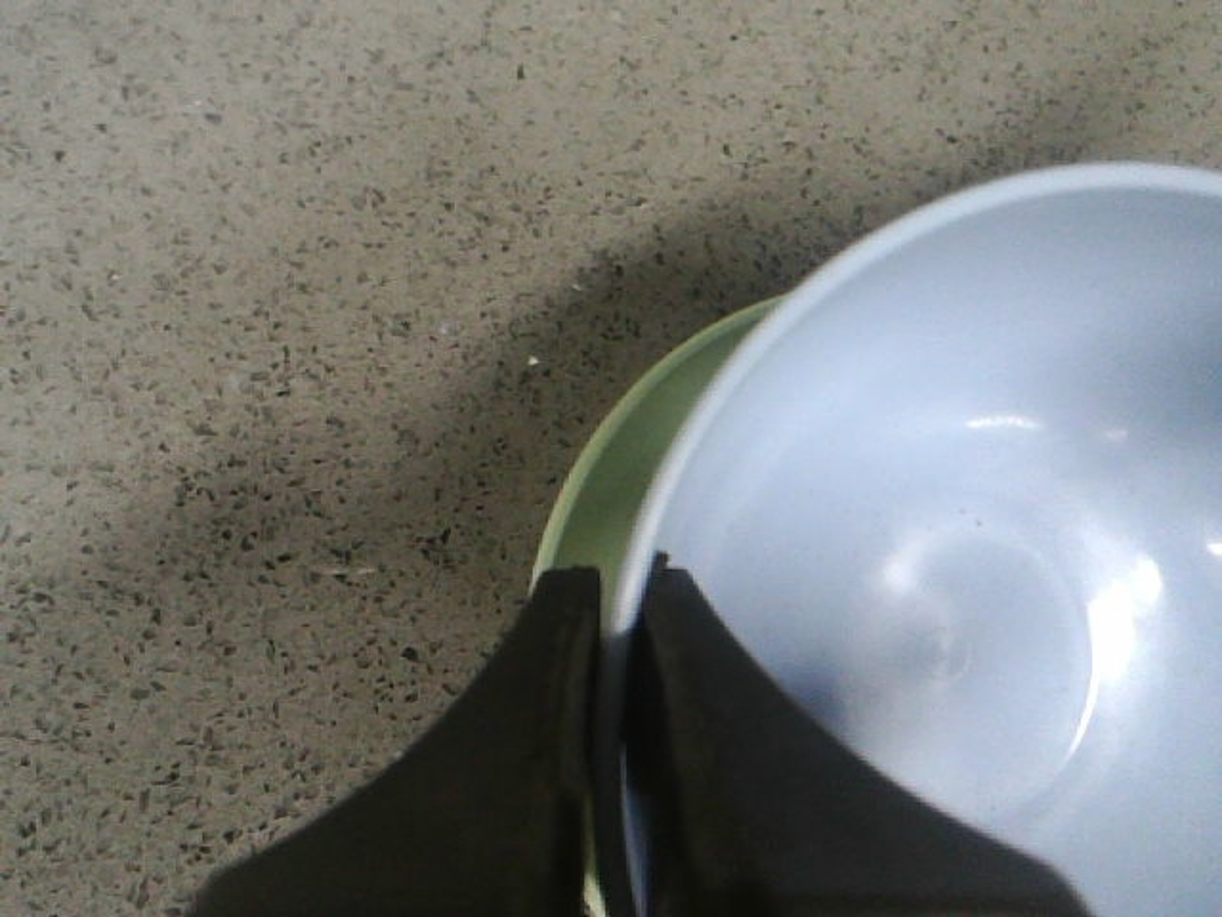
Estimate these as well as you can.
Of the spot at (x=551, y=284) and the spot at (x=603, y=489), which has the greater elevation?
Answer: The spot at (x=603, y=489).
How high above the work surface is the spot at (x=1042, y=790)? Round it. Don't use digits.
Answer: Six centimetres.
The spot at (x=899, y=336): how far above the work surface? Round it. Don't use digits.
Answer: Eight centimetres.
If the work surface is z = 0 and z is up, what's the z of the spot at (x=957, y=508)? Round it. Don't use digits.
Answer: Six centimetres.
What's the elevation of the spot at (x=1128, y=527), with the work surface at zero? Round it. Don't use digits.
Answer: Six centimetres.
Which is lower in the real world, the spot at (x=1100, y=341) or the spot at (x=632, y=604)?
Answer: The spot at (x=1100, y=341).
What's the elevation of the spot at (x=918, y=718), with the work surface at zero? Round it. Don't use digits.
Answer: Six centimetres.
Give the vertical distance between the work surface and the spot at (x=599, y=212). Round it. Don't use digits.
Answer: Zero centimetres.
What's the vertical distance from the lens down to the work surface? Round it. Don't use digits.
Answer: Twenty-one centimetres.
